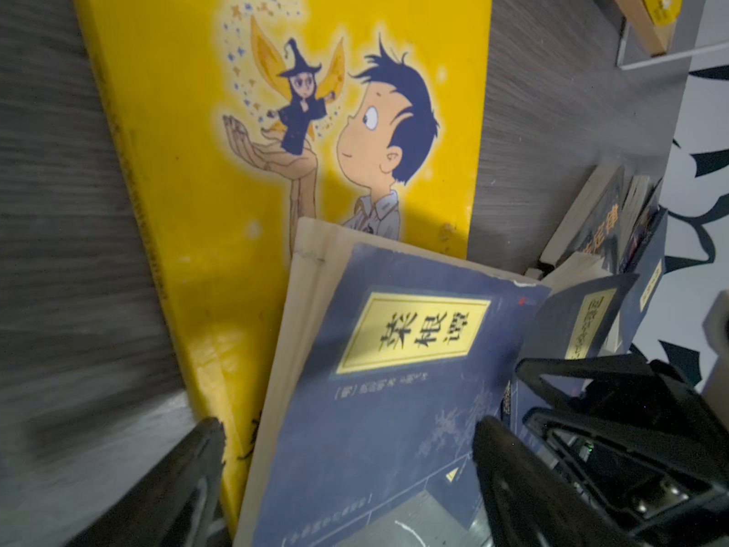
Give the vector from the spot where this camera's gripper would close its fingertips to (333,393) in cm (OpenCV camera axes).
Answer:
(-0.5, -0.8, 1.3)

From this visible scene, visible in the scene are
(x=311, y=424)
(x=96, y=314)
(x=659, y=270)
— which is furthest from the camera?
(x=659, y=270)

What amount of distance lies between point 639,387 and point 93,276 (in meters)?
0.30

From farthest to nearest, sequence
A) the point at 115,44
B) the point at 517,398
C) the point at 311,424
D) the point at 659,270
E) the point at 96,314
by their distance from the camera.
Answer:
the point at 659,270 > the point at 517,398 > the point at 311,424 > the point at 96,314 > the point at 115,44

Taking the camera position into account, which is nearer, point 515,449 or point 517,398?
point 515,449

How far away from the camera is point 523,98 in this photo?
216 mm

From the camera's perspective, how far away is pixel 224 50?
0.259 feet

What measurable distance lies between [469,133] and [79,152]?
0.15 metres

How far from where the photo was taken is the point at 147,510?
6.3cm

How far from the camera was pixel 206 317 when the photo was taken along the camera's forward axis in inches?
3.59

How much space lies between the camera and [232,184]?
88 mm

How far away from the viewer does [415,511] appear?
0.23m

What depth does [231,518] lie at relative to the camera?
0.388ft

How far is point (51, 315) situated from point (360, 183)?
10.1 centimetres

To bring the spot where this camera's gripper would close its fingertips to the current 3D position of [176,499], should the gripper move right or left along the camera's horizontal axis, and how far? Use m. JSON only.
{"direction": "left", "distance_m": 0.039}

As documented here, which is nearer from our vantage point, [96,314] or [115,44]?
[115,44]

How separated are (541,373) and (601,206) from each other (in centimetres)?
18.7

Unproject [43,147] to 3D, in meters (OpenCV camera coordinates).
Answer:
(-0.081, -0.030, 0.071)

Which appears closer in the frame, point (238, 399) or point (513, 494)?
point (513, 494)

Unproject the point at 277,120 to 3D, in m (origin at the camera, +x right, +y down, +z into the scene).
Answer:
(-0.027, -0.045, 0.092)

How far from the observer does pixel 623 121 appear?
37.6 cm

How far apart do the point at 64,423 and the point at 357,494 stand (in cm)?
11.5

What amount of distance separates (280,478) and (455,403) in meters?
0.11

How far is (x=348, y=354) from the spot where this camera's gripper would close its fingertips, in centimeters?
2.4

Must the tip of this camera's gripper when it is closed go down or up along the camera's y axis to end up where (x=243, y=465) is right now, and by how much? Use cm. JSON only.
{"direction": "down", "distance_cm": 1.7}

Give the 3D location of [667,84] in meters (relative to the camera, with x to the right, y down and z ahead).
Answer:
(0.464, -0.273, 0.485)

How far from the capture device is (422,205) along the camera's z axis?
0.14 m
